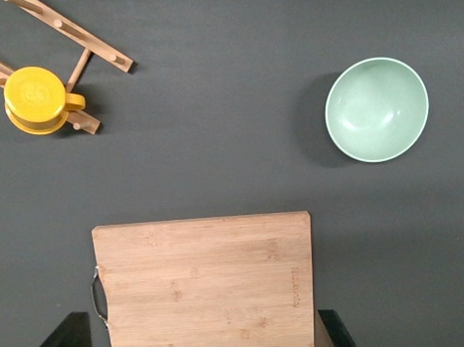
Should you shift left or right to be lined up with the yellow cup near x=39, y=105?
Left

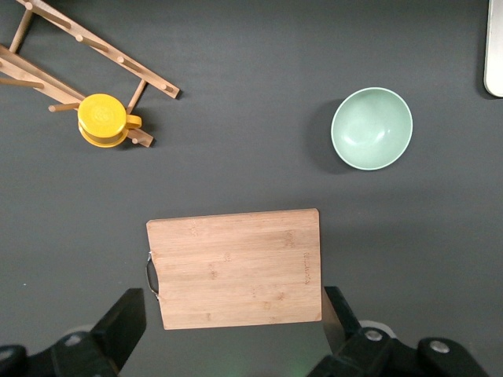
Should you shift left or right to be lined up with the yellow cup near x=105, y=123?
Left

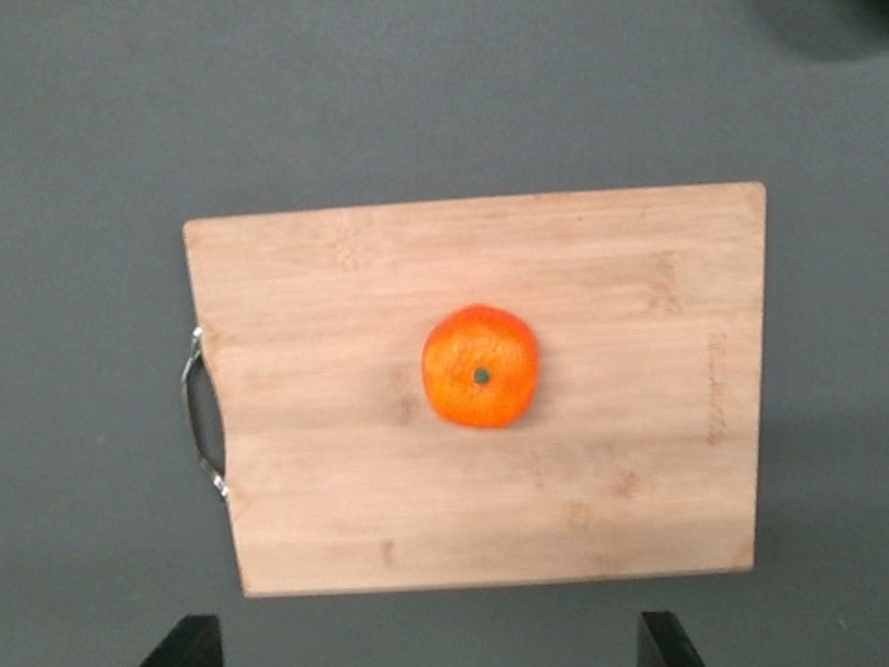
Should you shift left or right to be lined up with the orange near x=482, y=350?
Right

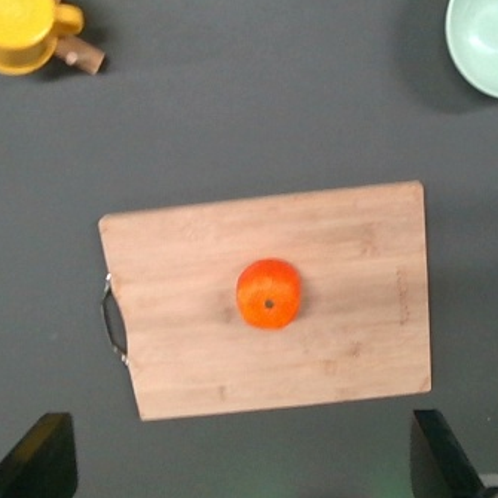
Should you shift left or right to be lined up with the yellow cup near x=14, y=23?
Left

